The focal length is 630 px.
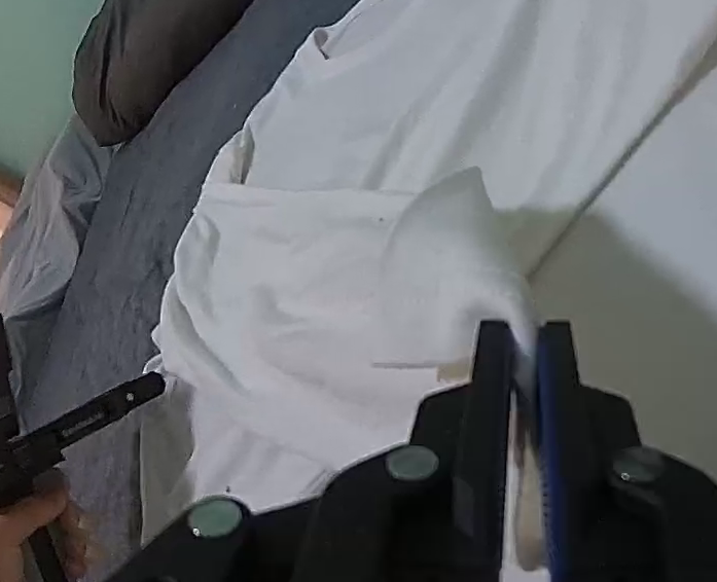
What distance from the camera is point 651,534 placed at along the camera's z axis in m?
0.070

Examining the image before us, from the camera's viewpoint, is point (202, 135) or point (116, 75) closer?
point (202, 135)

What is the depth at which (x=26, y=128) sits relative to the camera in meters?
1.761

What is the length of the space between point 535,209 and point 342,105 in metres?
0.243

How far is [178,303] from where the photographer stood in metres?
0.506

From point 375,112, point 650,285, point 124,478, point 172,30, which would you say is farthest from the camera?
point 172,30

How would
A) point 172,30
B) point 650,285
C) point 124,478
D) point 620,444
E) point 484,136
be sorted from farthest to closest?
1. point 172,30
2. point 124,478
3. point 484,136
4. point 650,285
5. point 620,444

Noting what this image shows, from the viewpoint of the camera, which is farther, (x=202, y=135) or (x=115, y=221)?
(x=115, y=221)

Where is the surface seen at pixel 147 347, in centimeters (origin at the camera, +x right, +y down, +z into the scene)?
(-21.1, 6.0, 60.8)

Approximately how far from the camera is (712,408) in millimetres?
156

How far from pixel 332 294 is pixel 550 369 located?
0.786ft

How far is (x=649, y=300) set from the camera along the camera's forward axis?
0.186 metres

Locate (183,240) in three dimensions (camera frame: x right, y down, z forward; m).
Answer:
(-0.159, -0.040, 0.559)

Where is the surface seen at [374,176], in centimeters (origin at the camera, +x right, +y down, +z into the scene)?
(0.9, -6.5, 35.9)

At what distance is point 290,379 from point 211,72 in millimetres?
729

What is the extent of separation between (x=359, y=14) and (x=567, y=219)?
35.9 cm

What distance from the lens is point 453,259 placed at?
0.146 metres

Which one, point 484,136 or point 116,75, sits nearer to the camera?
point 484,136

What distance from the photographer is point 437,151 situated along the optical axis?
313 millimetres

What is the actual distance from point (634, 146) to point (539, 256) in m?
0.055

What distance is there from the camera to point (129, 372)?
0.627 metres

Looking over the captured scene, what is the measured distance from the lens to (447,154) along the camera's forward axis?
30.7 cm

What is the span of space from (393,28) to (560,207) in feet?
0.865
